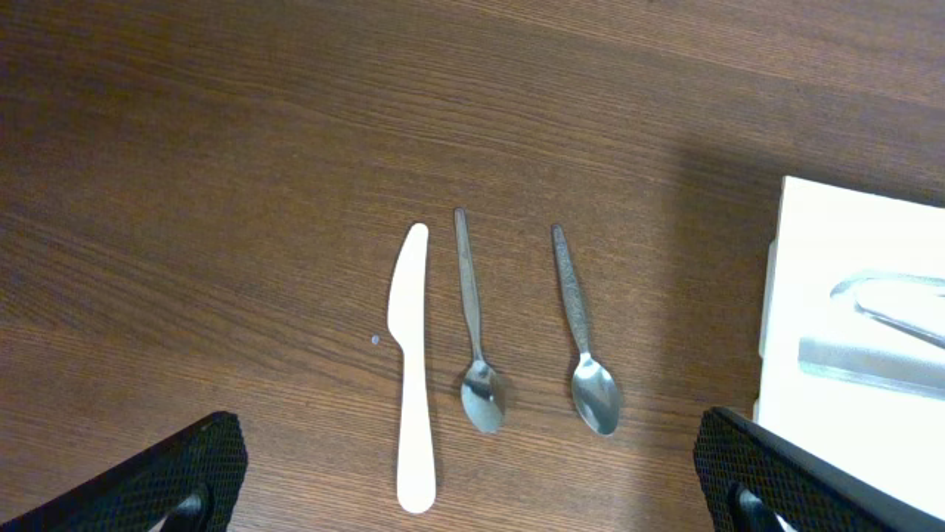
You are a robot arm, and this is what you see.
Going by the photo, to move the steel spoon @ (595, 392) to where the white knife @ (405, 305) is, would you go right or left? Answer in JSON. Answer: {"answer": "left"}
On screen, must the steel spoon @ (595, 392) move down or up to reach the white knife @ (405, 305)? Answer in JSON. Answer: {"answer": "up"}
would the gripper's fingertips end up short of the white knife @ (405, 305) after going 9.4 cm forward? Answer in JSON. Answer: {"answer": true}
